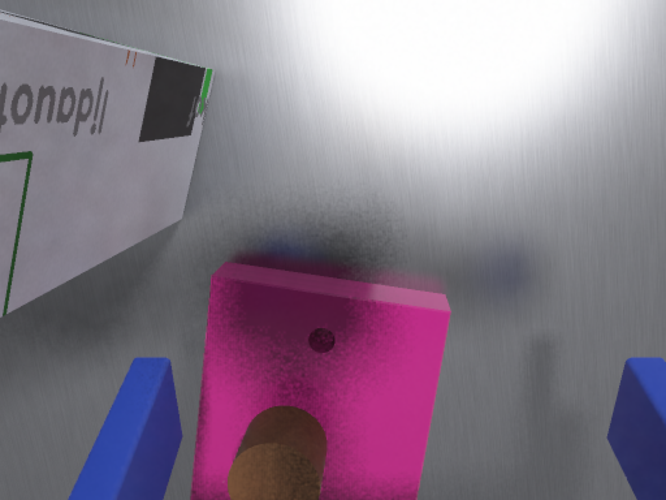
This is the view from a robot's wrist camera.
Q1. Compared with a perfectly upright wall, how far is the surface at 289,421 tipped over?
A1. ~0 degrees

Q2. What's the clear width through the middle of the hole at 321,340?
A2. ~8 mm

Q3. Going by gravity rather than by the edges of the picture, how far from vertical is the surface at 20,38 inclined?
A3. ~0 degrees

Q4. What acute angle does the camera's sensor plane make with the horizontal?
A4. ~13 degrees

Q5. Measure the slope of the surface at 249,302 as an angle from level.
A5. ~0 degrees

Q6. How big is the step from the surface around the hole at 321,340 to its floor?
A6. ~8 mm

